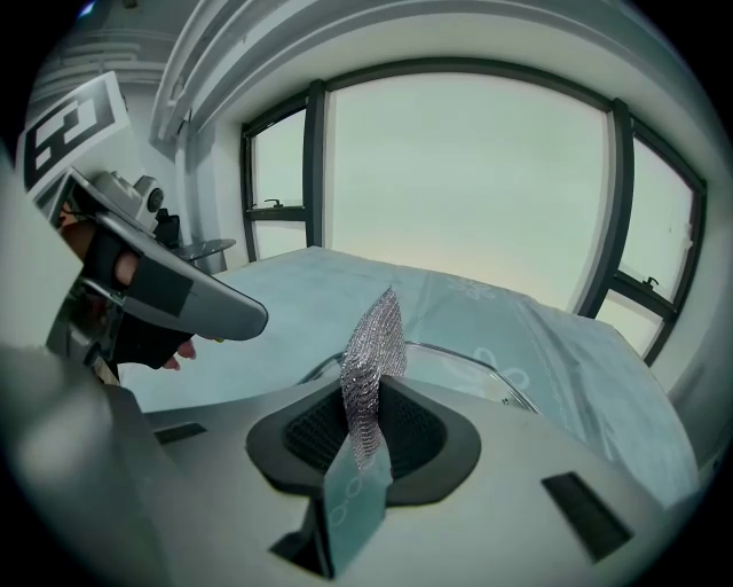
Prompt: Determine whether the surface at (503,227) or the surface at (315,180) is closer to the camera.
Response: The surface at (503,227)

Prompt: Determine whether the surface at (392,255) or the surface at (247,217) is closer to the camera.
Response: The surface at (392,255)

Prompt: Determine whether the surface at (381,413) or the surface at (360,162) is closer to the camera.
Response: The surface at (381,413)

